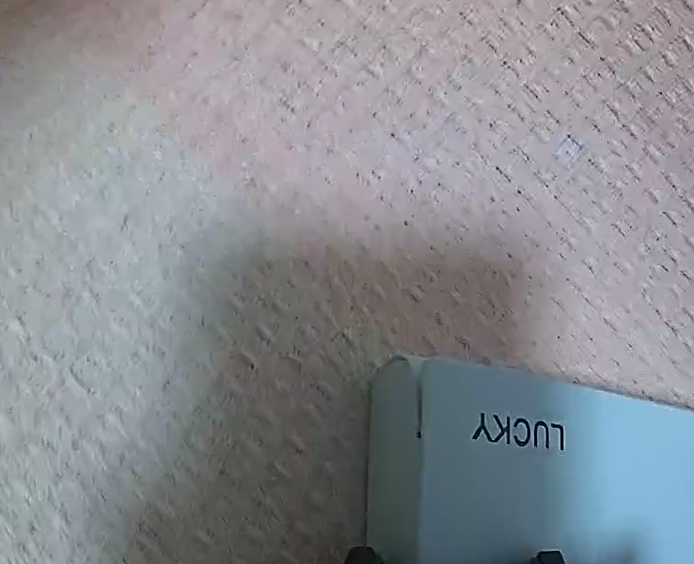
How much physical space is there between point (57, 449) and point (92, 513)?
0.056ft

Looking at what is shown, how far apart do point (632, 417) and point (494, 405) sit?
0.046 m

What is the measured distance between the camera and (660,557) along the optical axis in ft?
0.418

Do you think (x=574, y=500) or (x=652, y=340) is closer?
(x=574, y=500)

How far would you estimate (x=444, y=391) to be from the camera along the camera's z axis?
119 millimetres

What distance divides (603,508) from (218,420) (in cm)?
10.0

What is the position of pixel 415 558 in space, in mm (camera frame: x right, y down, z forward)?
(13, 56, 108)

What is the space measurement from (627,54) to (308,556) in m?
0.171

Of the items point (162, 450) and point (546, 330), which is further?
point (546, 330)

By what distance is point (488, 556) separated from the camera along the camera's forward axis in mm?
111

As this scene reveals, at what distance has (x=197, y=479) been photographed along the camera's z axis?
0.132 m

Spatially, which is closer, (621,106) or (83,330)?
(83,330)

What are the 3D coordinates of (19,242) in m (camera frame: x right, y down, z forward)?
(-0.088, -0.016, 0.138)

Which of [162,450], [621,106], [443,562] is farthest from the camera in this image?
[621,106]

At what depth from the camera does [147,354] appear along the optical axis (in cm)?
14.1

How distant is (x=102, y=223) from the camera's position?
15.0cm

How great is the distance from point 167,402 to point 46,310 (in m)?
0.041

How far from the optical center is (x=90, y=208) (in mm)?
150

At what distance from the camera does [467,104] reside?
0.570 ft

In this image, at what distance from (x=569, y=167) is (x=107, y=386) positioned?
14.7 cm

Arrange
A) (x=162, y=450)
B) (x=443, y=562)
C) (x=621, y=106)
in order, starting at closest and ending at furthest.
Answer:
(x=443, y=562)
(x=162, y=450)
(x=621, y=106)

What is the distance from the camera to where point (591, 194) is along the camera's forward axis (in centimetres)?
17.3

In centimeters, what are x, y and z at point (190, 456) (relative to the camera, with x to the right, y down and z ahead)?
(-4.0, 4.0, 13.4)
